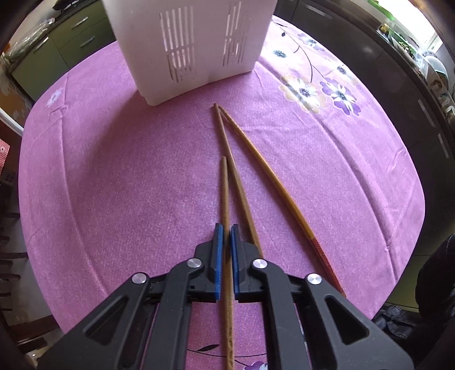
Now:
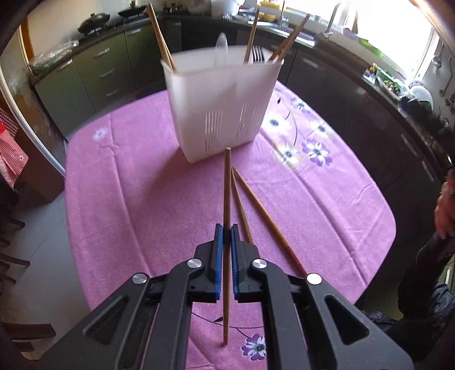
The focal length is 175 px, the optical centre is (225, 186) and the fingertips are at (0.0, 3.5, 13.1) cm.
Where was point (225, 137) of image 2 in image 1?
[204, 61]
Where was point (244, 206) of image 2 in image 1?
[239, 171]
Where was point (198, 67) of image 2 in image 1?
out of view
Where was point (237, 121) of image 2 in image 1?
[222, 32]
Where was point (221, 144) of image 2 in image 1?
[198, 73]
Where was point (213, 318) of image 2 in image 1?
[196, 347]
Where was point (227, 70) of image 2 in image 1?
out of view
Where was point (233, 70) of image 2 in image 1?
out of view
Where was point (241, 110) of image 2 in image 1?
[228, 14]
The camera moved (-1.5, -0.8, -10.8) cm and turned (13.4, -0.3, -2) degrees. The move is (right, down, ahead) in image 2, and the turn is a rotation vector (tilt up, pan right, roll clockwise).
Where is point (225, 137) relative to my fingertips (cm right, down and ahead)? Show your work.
In image 1: (204, 61)
Lens distortion: too large to triangulate
Depth ≈ 25.9 cm
Right of the camera ≈ 0.0 cm
Down from the camera ≈ -7.6 cm
Offset = (right, down, depth) - fingertips = (0.0, -7.6, 25.9) - (0.0, 3.5, 13.1) = (0.0, -11.1, 12.8) cm
Would closing now pinch that exact spot? no
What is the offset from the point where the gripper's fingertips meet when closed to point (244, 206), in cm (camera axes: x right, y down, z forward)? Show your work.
In image 1: (239, 171)
Lens distortion: small
With the camera's turn undone = (239, 171) rotated by (-13.4, 0.3, 2) degrees = (240, 213)
Disparity in y = 213 - 206 = 7 px, too small to triangulate
Depth ≈ 25.1 cm
Right of the camera = (x - centre x) * depth / focal length = (244 - 225) * 25.1 / 175 = 2.7 cm
Down from the camera = (y - centre y) * depth / focal length = (206 - 186) * 25.1 / 175 = 2.9 cm
Offset = (right, down, depth) - fingertips = (2.7, 2.9, 25.1) - (0.0, 3.5, 13.1) = (2.7, -0.6, 12.0) cm
Would closing now pinch that exact spot? no
